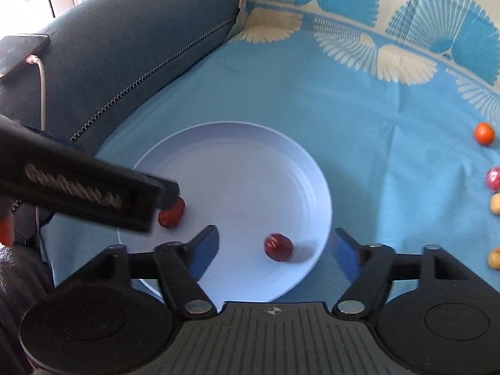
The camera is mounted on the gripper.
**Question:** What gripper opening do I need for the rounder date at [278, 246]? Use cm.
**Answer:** 2.4 cm

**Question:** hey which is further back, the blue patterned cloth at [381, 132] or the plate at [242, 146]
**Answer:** the blue patterned cloth

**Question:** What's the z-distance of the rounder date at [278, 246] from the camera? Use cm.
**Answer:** 19.4 cm

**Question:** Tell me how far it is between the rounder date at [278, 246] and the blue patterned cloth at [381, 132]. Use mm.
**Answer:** 219 mm

